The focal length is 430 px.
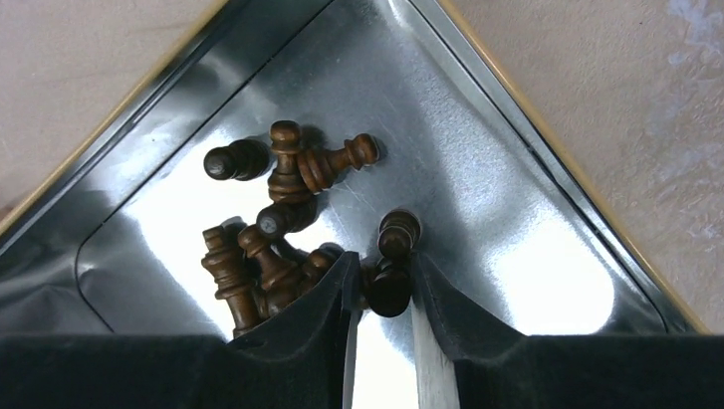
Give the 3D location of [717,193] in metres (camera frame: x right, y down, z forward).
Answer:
(0.126, -0.004, 0.144)

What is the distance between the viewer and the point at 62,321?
0.18m

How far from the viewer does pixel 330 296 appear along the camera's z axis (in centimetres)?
10.0

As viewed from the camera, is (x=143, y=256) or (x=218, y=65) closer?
(x=218, y=65)

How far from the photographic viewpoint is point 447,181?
15.8 centimetres

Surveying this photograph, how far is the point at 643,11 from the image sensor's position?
141mm

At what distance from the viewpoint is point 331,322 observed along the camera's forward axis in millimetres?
86

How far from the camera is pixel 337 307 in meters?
0.09

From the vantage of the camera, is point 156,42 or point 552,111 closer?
point 552,111

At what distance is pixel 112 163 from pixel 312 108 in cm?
6.9

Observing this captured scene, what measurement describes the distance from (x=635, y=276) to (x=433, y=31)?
113 millimetres

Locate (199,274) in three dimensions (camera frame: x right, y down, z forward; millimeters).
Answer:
(-66, 29, 181)

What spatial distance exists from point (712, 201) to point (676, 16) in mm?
65

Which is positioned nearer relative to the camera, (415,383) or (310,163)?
(310,163)

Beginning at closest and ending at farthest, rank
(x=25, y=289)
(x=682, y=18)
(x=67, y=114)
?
(x=682, y=18)
(x=25, y=289)
(x=67, y=114)

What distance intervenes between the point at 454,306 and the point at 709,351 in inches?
2.48

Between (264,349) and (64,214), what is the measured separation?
0.394ft

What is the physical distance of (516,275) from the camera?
15.8cm

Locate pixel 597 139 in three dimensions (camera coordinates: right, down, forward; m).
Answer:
(0.084, -0.023, 0.149)

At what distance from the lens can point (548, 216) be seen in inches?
6.02

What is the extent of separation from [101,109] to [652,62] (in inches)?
8.27

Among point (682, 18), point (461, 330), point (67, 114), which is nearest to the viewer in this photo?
point (461, 330)

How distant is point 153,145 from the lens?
15.7 cm
